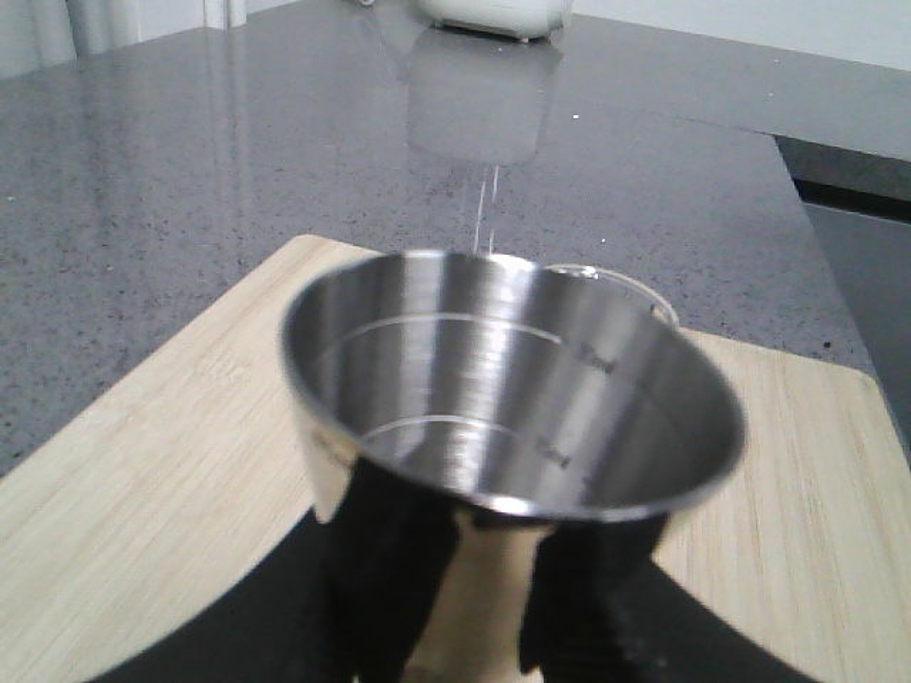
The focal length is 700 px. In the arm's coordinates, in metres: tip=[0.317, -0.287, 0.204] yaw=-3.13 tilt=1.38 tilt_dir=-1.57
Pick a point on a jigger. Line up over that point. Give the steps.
Jigger: pixel (513, 386)
Going straight down, the gripper lands at: (453, 512)
Offset right in the picture ≈ 0.006 m
Offset up in the picture ≈ -0.002 m
Picture right, in the arm's axes = (cos(yaw), sin(yaw)) = (cos(-3.13), sin(-3.13)) = (-1.000, -0.012)
Picture up, in the arm's axes = (-sin(yaw), cos(yaw)) = (0.012, -1.000)
Move = offset right × picture right + offset up × picture up = 0.006 × (-1.000, -0.012) + (-0.002) × (0.012, -1.000) = (-0.006, 0.002) m
New position = tip + move = (0.317, -0.287) + (-0.006, 0.002) = (0.311, -0.285) m
Distance to move = √((-0.006)² + 0.002²) = 0.006 m
Lined up already (within 0.02 m)? 0.006 < 0.02, so yes
